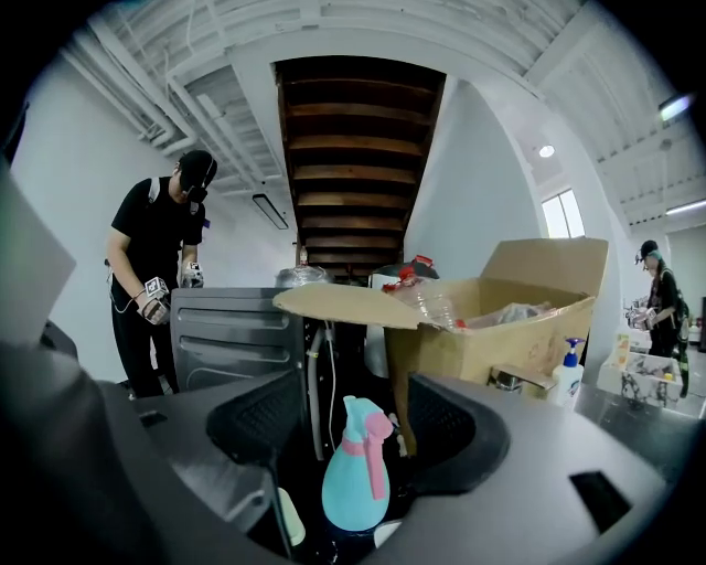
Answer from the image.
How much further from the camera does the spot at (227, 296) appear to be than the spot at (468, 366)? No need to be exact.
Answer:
~21 cm.
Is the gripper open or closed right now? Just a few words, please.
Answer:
It looks open
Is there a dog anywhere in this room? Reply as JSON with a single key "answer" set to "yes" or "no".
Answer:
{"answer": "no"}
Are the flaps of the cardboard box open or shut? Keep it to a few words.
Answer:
Open
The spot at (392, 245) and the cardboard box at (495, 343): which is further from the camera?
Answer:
The spot at (392, 245).
